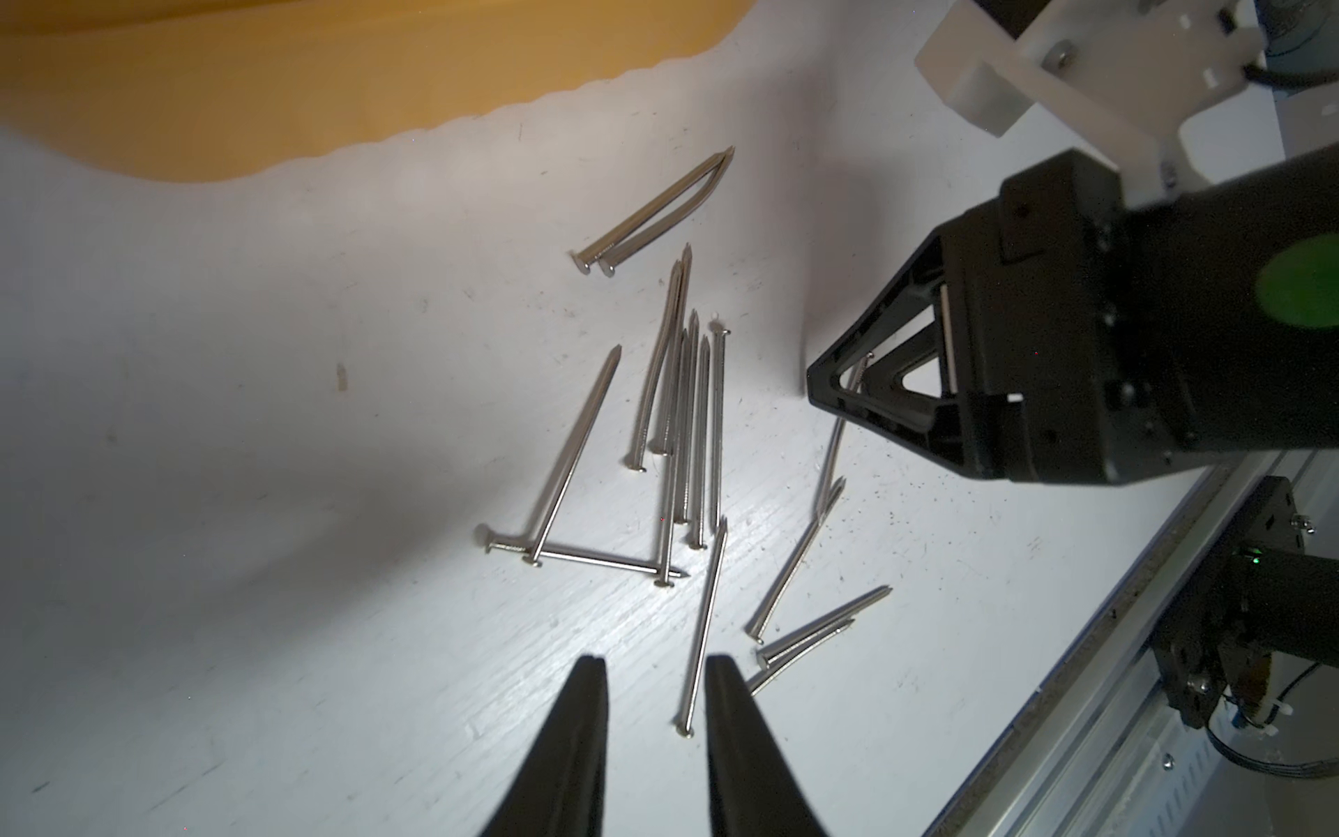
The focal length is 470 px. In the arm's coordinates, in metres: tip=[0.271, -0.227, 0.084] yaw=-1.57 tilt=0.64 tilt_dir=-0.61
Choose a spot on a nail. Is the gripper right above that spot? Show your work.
Nail: pixel (722, 530)
Going straight down, the gripper lands at: (579, 574)
Offset right in the picture: about 0.055 m
Offset up in the picture: about 0.010 m
Picture right, in the arm's axes = (cos(yaw), sin(yaw)) = (cos(-1.57), sin(-1.57)) = (0.001, -1.000)
Picture up, in the arm's axes = (-sin(yaw), cos(yaw)) = (1.000, 0.001)
Move = offset right * picture right + offset up * picture up = 0.055 * (0.001, -1.000) + 0.010 * (1.000, 0.001) = (0.010, -0.055) m
Target = tip + move = (0.271, -0.227) + (0.010, -0.055) = (0.281, -0.282) m
Distance to move = sqrt(0.010^2 + (-0.055)^2) = 0.056 m
Lined up (within 0.02 m)? 0.056 >= 0.02, so no
